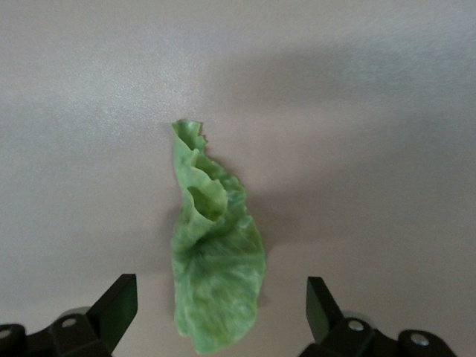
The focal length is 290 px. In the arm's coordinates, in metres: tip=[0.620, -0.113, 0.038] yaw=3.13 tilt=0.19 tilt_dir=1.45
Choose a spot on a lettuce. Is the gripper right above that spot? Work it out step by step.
Lettuce: at (212, 260)
Going straight down, the gripper lands at: (226, 258)
Error right in the image ≈ -0.010 m
Error up in the image ≈ -0.002 m
Image right, in the arm's axes = (cos(yaw), sin(yaw)) = (cos(3.13), sin(3.13)) = (-1.000, 0.012)
Image up, in the arm's axes = (-sin(yaw), cos(yaw)) = (-0.012, -1.000)
Move = error right × image right + error up × image up = -0.010 × (-1.000, 0.012) + (-0.002) × (-0.012, -1.000) = (0.010, 0.002) m
Goal = tip + move = (0.620, -0.113) + (0.010, 0.002) = (0.630, -0.111) m
Distance to move = √(0.010² + 0.002²) = 0.010 m
Lined up (within 0.02 m)? 0.010 < 0.02, so yes
